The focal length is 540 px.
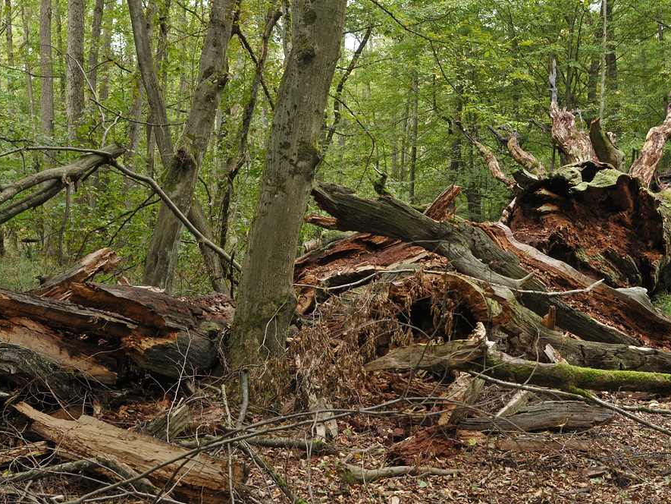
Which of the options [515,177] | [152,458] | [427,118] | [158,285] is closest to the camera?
[152,458]

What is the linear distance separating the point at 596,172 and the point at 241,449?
7.68 m

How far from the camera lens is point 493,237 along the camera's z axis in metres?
7.47

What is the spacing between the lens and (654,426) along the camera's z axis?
3552 millimetres

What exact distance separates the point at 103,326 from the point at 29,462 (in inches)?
46.2

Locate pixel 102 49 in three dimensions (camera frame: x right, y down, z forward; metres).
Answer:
(-5.82, -5.06, 13.68)

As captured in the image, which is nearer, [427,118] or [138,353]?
[138,353]

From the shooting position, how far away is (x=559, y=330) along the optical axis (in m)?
5.62

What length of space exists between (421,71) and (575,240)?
7.86 meters

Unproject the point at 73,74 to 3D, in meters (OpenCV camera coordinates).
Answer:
(-5.38, -3.64, 11.25)

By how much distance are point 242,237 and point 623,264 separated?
594 cm

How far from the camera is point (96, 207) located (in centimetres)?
929

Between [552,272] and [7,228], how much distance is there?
11990mm

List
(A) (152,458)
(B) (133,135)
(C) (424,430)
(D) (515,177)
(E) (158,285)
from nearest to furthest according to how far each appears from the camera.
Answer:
(A) (152,458)
(C) (424,430)
(E) (158,285)
(D) (515,177)
(B) (133,135)

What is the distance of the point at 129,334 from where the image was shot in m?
4.37

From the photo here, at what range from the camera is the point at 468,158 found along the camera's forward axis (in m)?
17.6

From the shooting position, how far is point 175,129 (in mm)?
14223

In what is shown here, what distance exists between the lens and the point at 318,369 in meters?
4.19

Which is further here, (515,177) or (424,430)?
(515,177)

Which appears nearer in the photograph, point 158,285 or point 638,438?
point 638,438

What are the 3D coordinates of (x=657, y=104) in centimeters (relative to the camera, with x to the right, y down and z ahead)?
(1145, -524, 1886)

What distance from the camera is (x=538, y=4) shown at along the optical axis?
53.3 feet

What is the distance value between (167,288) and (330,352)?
2.95 metres
